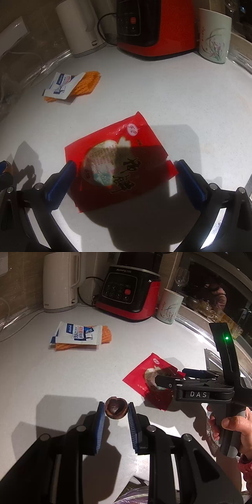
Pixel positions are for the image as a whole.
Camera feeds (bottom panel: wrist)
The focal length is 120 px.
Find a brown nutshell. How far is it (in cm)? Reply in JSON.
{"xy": [117, 410], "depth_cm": 12.1}
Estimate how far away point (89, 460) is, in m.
0.125
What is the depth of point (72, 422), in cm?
15.3
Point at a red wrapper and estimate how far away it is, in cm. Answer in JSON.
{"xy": [138, 376], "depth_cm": 22.2}
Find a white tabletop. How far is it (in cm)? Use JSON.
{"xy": [30, 376], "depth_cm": 18.5}
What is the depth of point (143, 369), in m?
0.235
